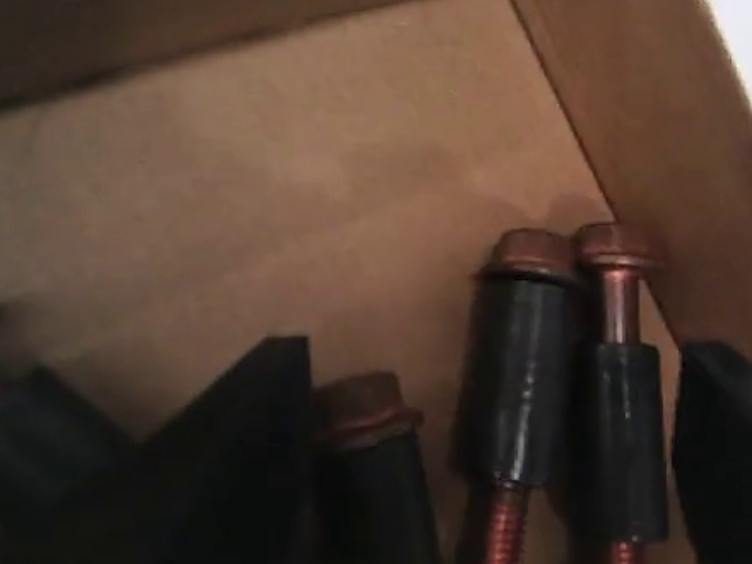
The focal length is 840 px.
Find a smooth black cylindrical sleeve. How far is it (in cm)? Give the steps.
Position in the image: (617, 477)
Endpoints: (619, 344), (619, 540)
Apparent span = 540 - 344 = 196 px
Real span: about 3.2 cm
Depth = focal length * real span / apparent span = 840 * 3.2 / 196 = 13.7 cm
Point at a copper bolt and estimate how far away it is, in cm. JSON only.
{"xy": [363, 411], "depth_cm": 13.3}
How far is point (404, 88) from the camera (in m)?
0.166
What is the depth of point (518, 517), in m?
0.143
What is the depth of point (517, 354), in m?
0.148
